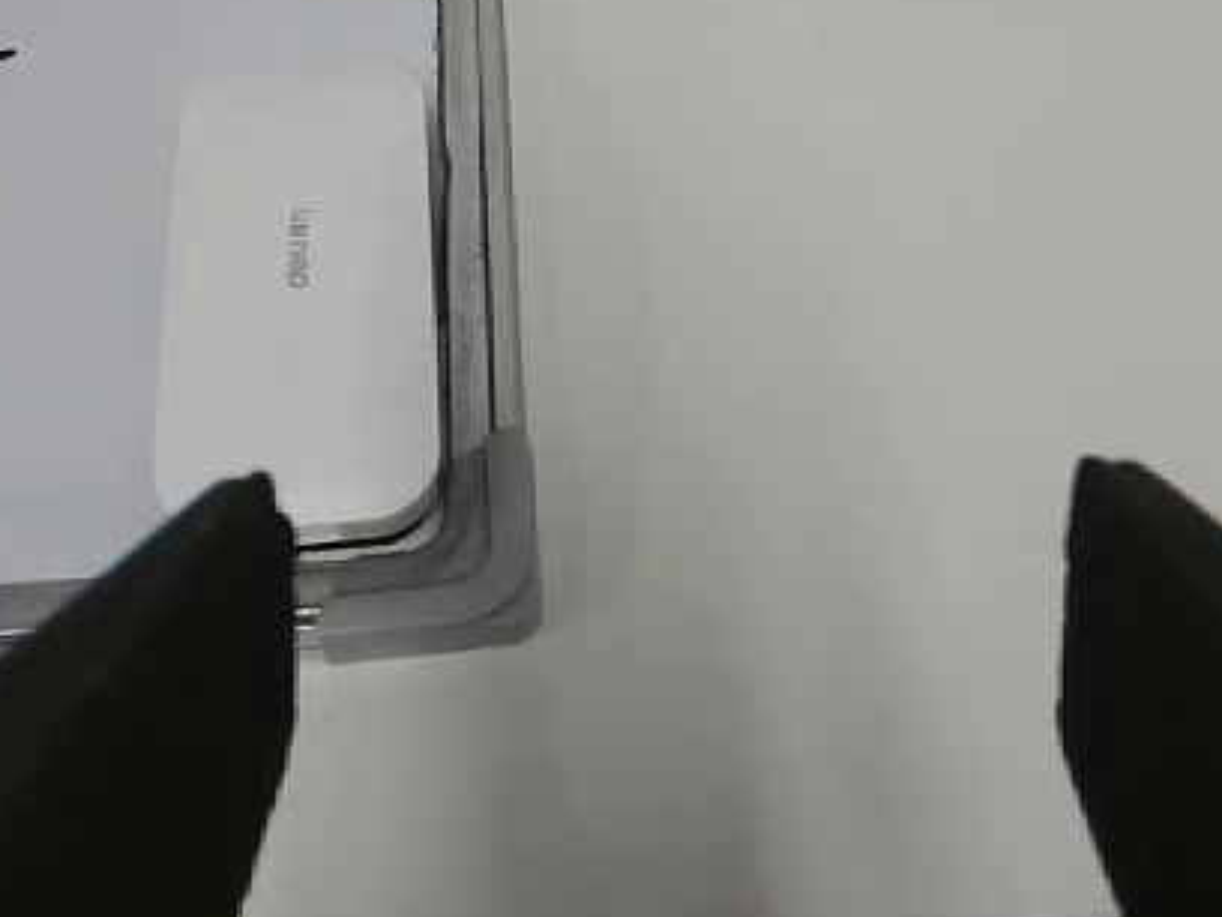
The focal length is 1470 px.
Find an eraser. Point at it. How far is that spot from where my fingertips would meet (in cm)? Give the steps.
Where the fingertips would meet: at (675, 567), depth: about 12.1 cm
Eraser: at (298, 298), depth: about 33.4 cm
Ahead = object depth - fingertip depth = 33.4 - 12.1 = 21.3 cm
Right of the fingertips: about -8.8 cm
Down from the fingertips: about -1.7 cm
Distance = sqrt(ahead^2 + right^2 + down^2) = sqrt(21.3^2 + (-8.8)^2 + (-1.7)^2) = 23.1 cm
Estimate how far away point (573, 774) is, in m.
0.31
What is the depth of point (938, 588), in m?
0.34
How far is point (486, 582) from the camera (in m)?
0.32
